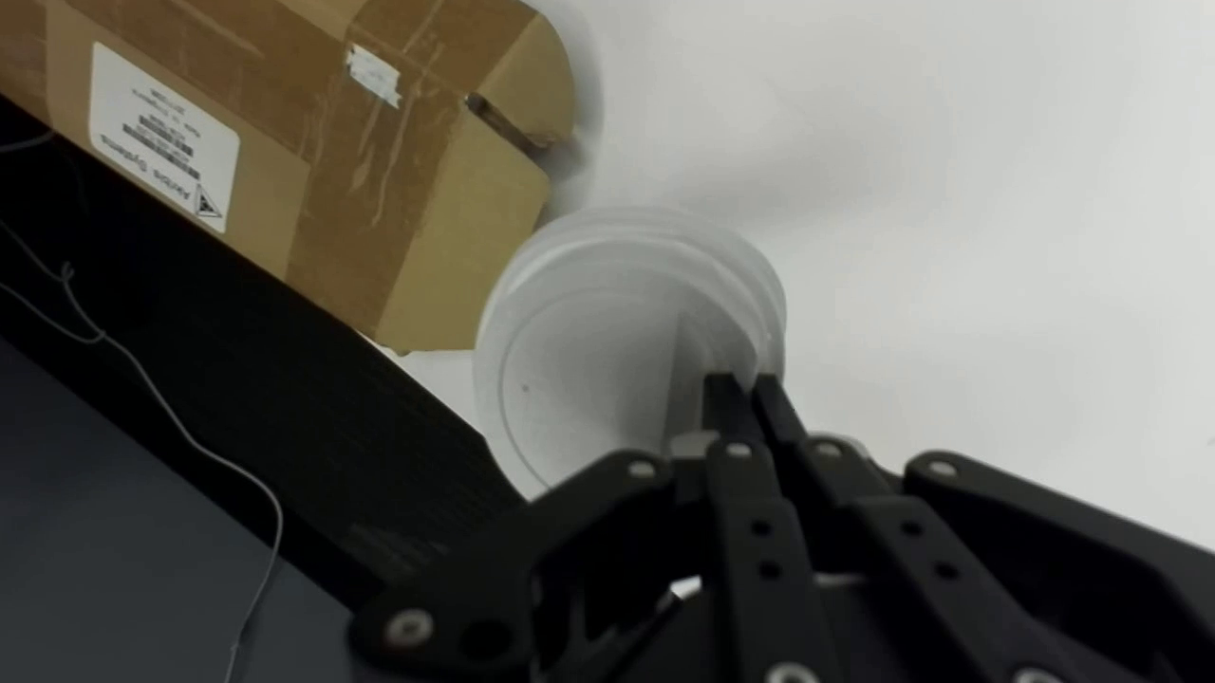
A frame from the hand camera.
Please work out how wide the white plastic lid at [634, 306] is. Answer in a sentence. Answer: Side to side, the width of the white plastic lid at [634, 306] is about 8.2 centimeters.
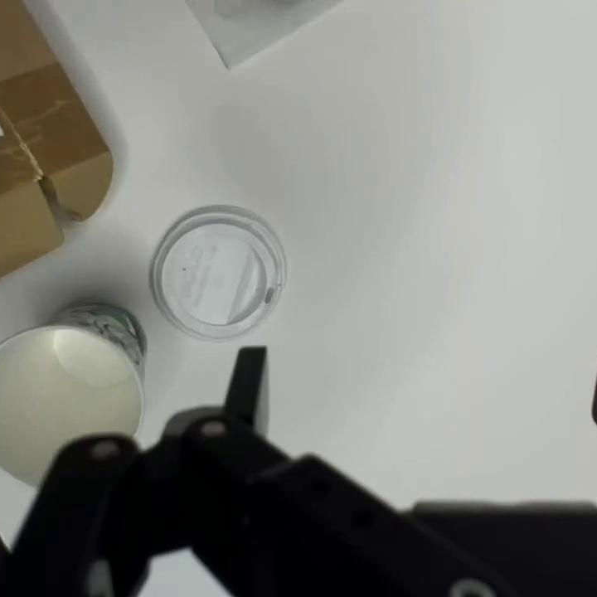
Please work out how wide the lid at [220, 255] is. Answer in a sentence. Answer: Side to side, the width of the lid at [220, 255] is about 8.7 centimeters.
